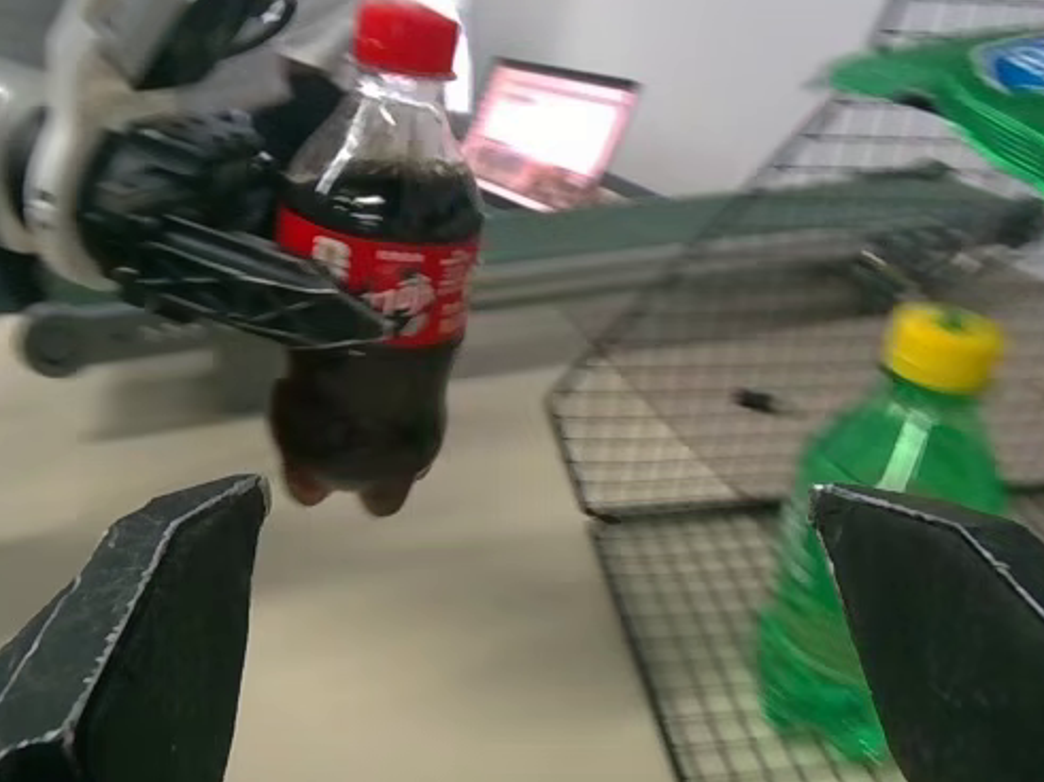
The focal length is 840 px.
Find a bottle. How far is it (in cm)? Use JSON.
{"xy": [379, 194], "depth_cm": 23.9}
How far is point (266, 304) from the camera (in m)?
0.244
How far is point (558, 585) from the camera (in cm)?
36.9
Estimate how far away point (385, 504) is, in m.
0.324
